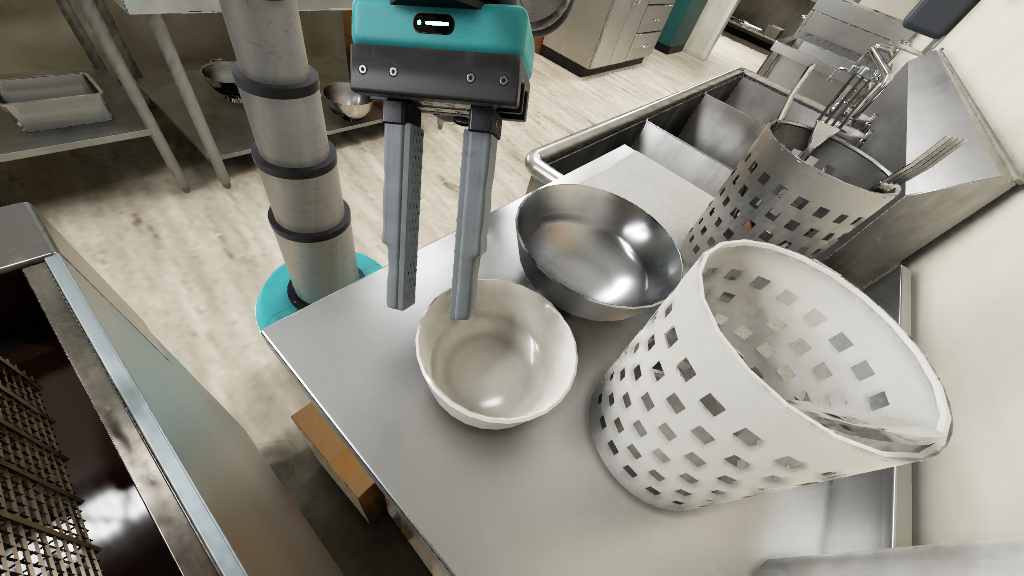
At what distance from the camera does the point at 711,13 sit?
4.930 meters

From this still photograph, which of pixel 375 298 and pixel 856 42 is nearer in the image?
pixel 375 298

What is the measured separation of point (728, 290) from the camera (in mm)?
221

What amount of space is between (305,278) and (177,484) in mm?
617

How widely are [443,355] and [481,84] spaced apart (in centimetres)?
16.5

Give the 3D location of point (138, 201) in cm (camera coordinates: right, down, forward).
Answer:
(-154.5, -35.8, 149.9)

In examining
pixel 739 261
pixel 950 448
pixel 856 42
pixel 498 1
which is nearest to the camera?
pixel 498 1

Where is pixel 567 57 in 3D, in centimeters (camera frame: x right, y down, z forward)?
(55.6, -231.0, 363.1)

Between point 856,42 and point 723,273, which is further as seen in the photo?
point 856,42

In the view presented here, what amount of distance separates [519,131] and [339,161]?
50.38 inches

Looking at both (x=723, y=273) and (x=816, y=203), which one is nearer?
(x=723, y=273)

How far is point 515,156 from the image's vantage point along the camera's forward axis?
2400 mm

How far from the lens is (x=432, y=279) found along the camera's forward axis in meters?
0.300

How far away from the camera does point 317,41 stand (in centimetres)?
236.2

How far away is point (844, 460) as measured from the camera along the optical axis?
0.424 feet

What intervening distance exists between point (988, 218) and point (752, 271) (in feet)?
1.231

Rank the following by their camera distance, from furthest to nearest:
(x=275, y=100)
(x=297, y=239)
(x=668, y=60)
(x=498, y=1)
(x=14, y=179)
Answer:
(x=668, y=60) > (x=14, y=179) > (x=297, y=239) > (x=275, y=100) > (x=498, y=1)

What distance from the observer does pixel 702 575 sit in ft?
0.681

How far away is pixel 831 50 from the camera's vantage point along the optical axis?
2.511m

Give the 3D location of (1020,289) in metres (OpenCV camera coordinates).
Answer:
(0.376, 0.001, 0.268)

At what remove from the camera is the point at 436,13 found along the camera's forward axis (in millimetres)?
158

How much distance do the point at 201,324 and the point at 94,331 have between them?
112.0 centimetres

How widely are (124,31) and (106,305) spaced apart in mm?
2275
